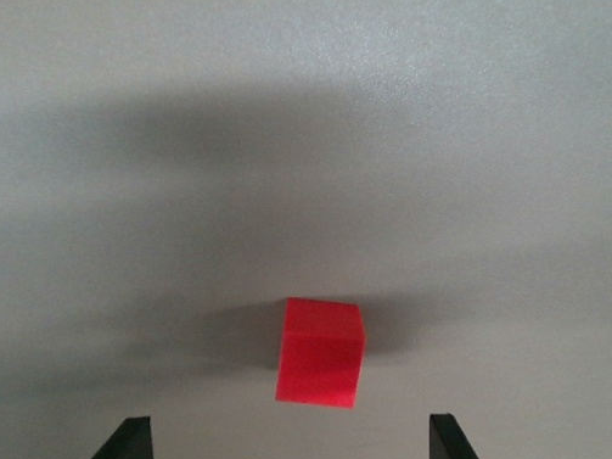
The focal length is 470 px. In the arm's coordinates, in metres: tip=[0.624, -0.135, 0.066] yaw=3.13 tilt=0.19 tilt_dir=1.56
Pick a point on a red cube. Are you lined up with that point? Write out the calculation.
Red cube: at (324, 336)
Going straight down, the gripper lands at: (296, 365)
Error right in the picture: about 0.013 m
Error up in the picture: about 0.012 m
Picture right, in the arm's axes = (cos(yaw), sin(yaw)) = (cos(3.13), sin(3.13)) = (-1.000, 0.012)
Picture up, in the arm's axes = (-sin(yaw), cos(yaw)) = (-0.012, -1.000)
Move = error right * picture right + error up * picture up = 0.013 * (-1.000, 0.012) + 0.012 * (-0.012, -1.000) = (-0.013, -0.012) m
Target = tip + move = (0.624, -0.135) + (-0.013, -0.012) = (0.611, -0.147) m
Distance to move = sqrt((-0.013)^2 + (-0.012)^2) = 0.018 m
Lined up (within 0.02 m)? 0.018 < 0.02, so yes
